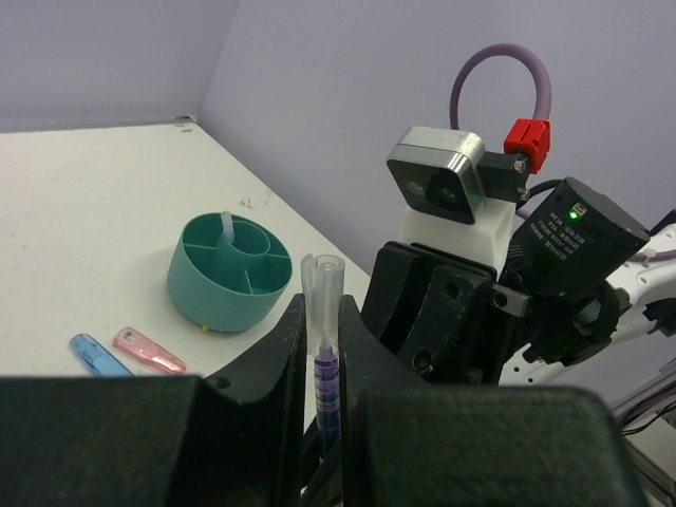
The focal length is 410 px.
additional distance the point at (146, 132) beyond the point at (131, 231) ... 19.8 centimetres.
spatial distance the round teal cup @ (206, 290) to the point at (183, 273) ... 3.7 centimetres.
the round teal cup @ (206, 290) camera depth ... 47.7 centimetres.
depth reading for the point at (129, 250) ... 56.2 centimetres.
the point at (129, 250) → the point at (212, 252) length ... 14.3 centimetres.
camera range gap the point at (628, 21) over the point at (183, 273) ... 7.6 centimetres.
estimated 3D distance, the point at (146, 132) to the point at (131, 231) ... 29.3 centimetres.
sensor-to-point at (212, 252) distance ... 50.9 centimetres.
